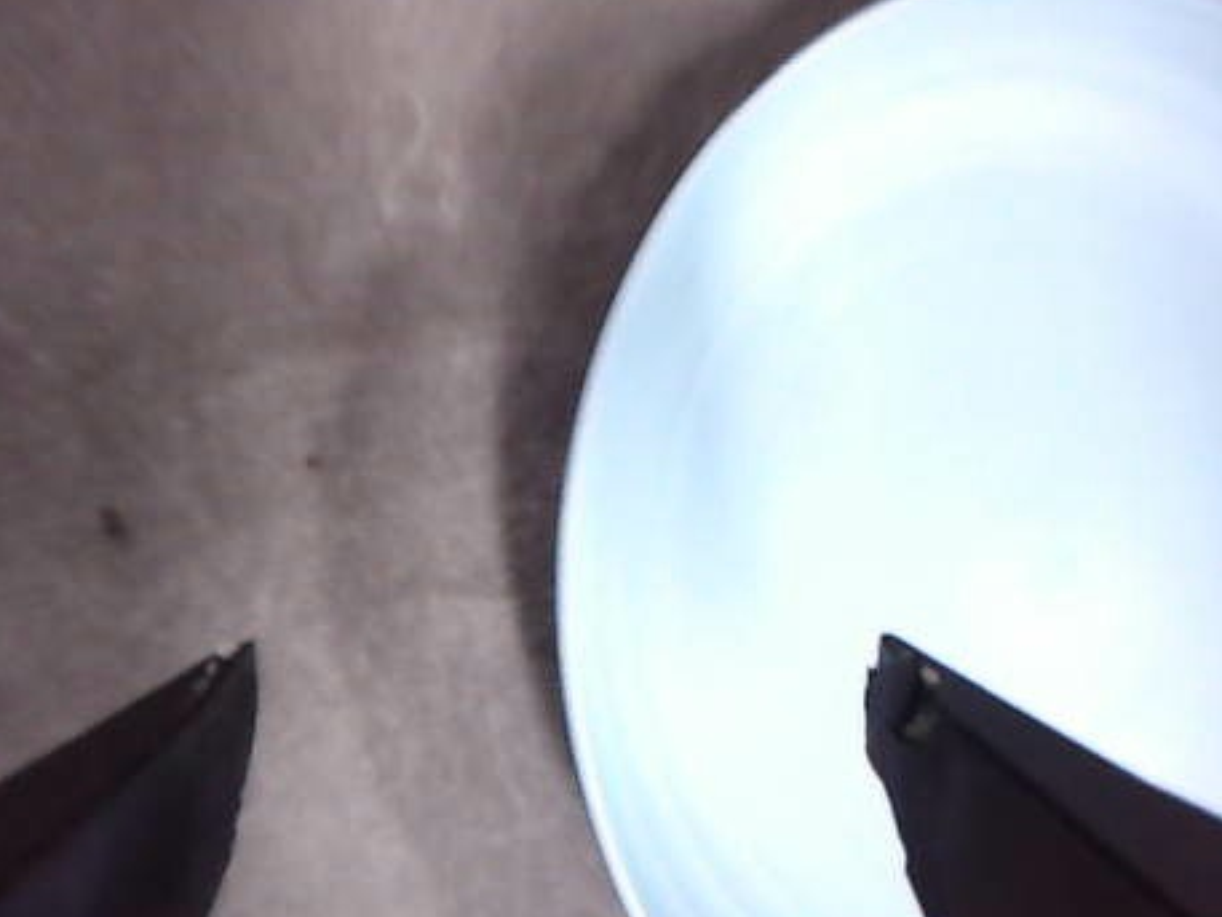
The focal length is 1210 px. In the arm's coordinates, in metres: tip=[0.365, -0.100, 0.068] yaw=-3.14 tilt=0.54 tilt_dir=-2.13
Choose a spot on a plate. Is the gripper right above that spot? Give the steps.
Plate: pixel (974, 461)
Where the gripper would land: (454, 642)
Gap right in the picture ≈ 0.092 m
Gap up in the picture ≈ 0.029 m
Picture right, in the arm's axes = (cos(yaw), sin(yaw)) = (cos(-3.14), sin(-3.14)) = (-1.000, -0.002)
Picture up, in the arm's axes = (-sin(yaw), cos(yaw)) = (0.002, -1.000)
Move = gap right · picture right + gap up · picture up = 0.092 · (-1.000, -0.002) + 0.029 · (0.002, -1.000) = (-0.092, -0.029) m
Target = tip + move = (0.365, -0.100) + (-0.092, -0.029) = (0.273, -0.129) m
Distance to move = √((-0.092)² + (-0.029)²) = 0.096 m
Lined up (within 0.02 m)? 0.096 ≥ 0.02, so no
